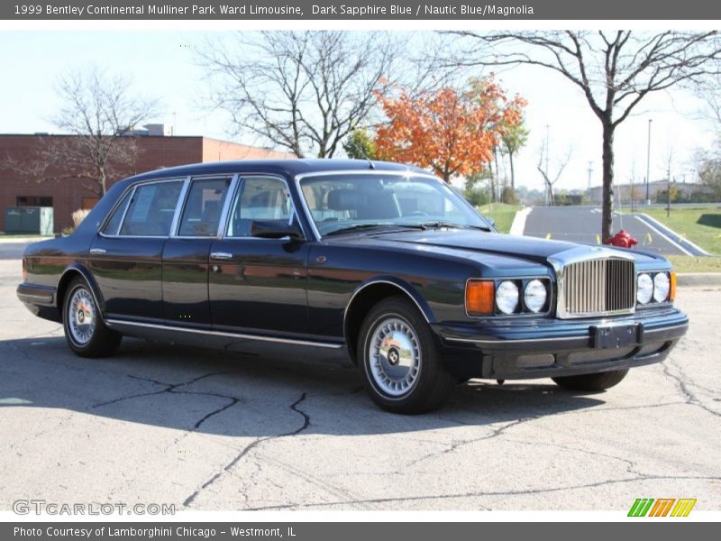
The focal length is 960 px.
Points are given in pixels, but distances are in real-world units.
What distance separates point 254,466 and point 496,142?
24685mm

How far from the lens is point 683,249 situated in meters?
28.1

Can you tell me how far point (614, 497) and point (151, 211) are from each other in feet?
16.9

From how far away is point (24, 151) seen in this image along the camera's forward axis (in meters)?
55.0

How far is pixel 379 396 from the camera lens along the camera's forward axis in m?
6.23

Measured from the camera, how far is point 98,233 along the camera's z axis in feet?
28.8

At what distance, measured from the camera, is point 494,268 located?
5754 mm

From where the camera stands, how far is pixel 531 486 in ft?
15.2

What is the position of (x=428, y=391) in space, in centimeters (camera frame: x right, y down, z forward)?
(42, 75, 597)

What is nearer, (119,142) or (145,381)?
(145,381)

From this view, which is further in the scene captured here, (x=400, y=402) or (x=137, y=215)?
(x=137, y=215)

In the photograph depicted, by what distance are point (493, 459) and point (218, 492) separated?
4.89 feet

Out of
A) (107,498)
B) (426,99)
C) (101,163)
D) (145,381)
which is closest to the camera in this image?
(107,498)

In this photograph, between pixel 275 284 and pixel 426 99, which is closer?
pixel 275 284

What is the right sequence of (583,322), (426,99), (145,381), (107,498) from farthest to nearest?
(426,99) > (145,381) > (583,322) > (107,498)

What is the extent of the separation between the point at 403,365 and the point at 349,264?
784 mm

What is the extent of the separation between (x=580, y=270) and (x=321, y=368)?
281 centimetres

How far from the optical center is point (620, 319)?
6.23m

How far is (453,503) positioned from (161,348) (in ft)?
18.3

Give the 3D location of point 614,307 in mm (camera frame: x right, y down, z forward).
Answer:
(1651, 238, 6238)

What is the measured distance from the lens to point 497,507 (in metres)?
4.31

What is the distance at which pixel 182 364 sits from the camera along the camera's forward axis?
27.5 feet

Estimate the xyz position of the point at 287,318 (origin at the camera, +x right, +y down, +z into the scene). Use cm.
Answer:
(-52, 34, 682)
